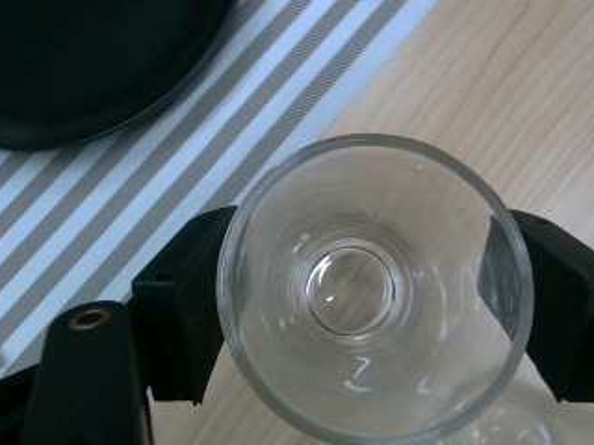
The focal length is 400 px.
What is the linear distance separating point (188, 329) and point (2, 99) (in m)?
0.238

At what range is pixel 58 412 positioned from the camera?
0.054 m

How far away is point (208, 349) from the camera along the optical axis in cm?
8.6

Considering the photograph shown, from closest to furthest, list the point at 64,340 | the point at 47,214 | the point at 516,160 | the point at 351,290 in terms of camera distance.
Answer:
1. the point at 64,340
2. the point at 351,290
3. the point at 516,160
4. the point at 47,214

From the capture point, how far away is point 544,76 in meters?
0.214

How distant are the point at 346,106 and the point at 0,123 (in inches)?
7.56

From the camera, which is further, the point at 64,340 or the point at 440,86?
the point at 440,86

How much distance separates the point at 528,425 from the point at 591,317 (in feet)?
0.490

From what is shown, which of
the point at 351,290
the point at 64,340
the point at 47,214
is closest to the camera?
the point at 64,340

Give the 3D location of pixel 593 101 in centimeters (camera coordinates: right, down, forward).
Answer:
(16.3, -6.7, 20.8)

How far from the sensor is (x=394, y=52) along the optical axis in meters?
0.228

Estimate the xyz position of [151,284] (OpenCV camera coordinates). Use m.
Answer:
(-0.026, 0.011, 0.074)

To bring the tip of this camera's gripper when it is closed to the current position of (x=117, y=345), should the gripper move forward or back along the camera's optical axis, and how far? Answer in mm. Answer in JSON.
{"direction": "back", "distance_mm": 46}

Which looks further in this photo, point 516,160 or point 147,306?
point 516,160

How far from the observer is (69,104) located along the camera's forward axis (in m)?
0.235

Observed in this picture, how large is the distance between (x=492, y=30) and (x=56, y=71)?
0.838 ft

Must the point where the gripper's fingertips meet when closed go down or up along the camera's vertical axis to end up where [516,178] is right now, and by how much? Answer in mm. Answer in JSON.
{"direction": "up", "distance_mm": 30}

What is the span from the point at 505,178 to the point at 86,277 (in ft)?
0.767

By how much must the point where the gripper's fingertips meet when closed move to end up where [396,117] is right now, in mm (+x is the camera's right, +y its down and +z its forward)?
(37, -65, 110)

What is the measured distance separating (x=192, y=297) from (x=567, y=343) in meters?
0.073

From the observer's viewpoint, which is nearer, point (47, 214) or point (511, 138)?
point (511, 138)

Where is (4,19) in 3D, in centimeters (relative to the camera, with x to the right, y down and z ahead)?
(-17.6, -12.3, 25.5)

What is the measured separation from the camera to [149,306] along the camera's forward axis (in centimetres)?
7.5

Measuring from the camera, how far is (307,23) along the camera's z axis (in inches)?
9.39

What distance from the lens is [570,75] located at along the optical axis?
0.696 ft

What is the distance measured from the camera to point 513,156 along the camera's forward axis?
208 mm

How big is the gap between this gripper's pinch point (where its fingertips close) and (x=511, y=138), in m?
0.149
